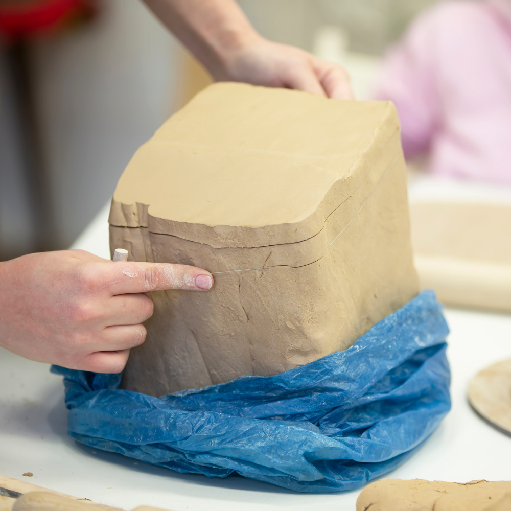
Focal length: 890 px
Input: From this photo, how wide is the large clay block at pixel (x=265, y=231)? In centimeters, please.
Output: about 21.2 centimeters
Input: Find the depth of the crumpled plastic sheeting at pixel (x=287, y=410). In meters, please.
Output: about 0.629 meters
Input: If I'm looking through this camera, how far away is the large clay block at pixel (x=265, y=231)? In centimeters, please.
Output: about 60.5 centimeters
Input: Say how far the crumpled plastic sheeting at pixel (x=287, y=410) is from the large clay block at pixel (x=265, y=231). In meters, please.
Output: about 0.129 meters
